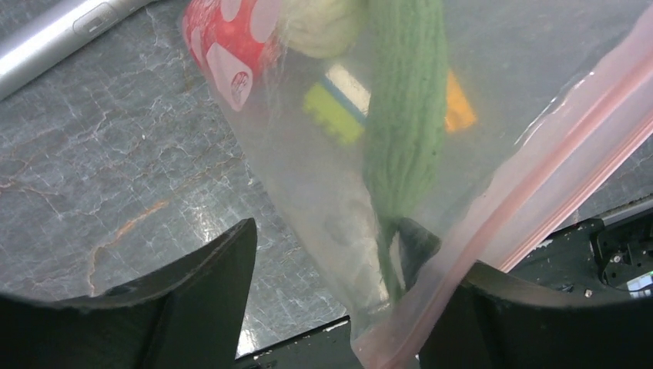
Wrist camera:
how much farther the spot at pixel (x=617, y=257) is than the spot at pixel (x=152, y=108): 3.4 inches
deeper of the spot at pixel (x=273, y=218) and the spot at pixel (x=631, y=164): the spot at pixel (x=631, y=164)
sensor-to-spot at pixel (x=208, y=321) distance: 3.5 inches
the spot at pixel (x=297, y=341) observed depth: 13.0 inches
the spot at pixel (x=42, y=159) depth estimate: 11.5 inches
